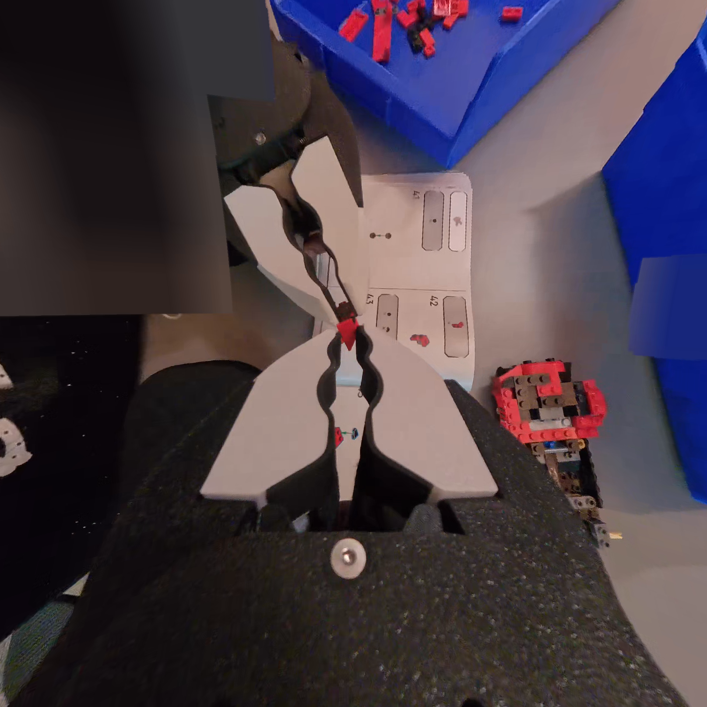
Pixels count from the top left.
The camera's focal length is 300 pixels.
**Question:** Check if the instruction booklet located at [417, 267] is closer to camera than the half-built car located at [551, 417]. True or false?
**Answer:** False.

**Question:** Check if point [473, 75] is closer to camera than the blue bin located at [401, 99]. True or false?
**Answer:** False.

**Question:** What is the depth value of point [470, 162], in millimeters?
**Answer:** Somewhere near 264 mm.

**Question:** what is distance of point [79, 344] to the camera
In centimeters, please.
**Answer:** About 21.8 cm from the camera.

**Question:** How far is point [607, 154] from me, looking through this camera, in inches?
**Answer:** Maybe 10.0 in.

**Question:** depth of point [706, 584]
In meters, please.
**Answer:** 0.204 m.

